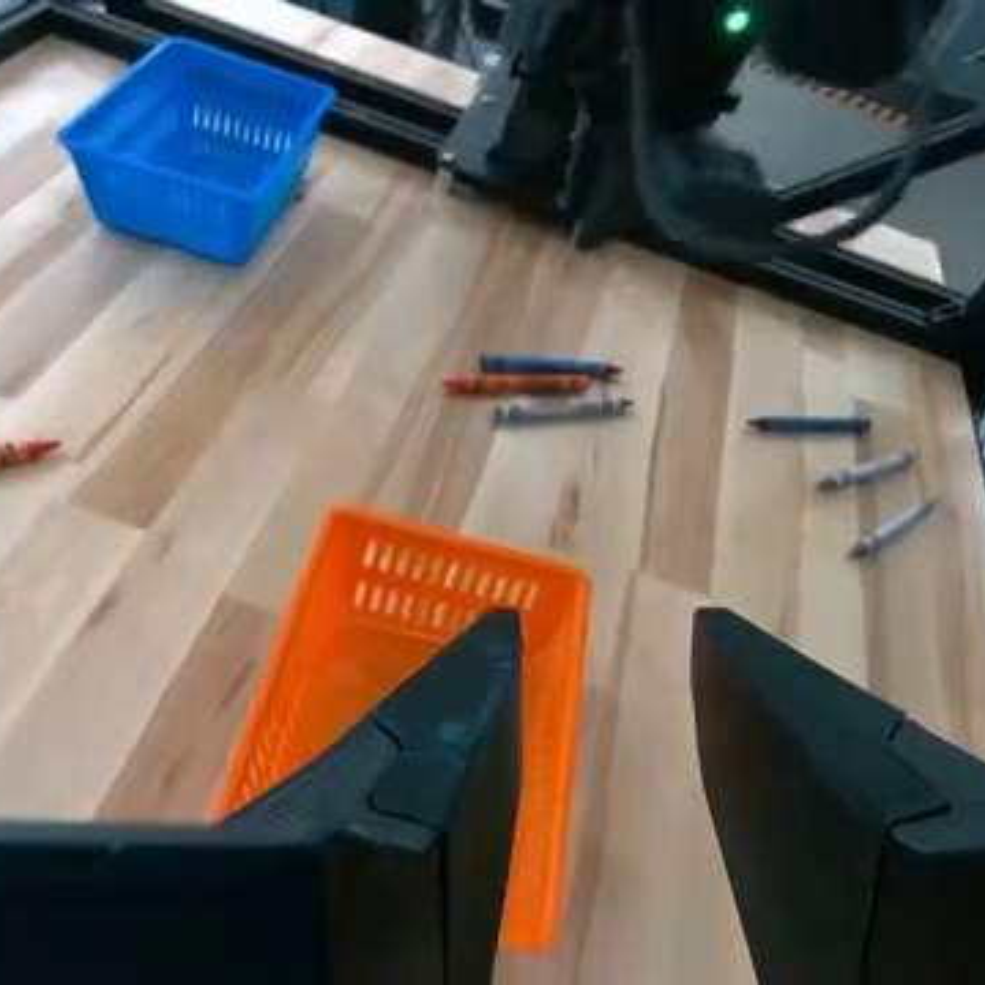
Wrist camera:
Measured left/right from the fingertips, the blue crayon at <496, 359> sits 3.6cm left.
The orange basket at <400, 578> is located 27.9cm from the end effector's fingertips.
Taken left-right from the claw, the orange crayon at <12, 452> is located 24.8cm left.
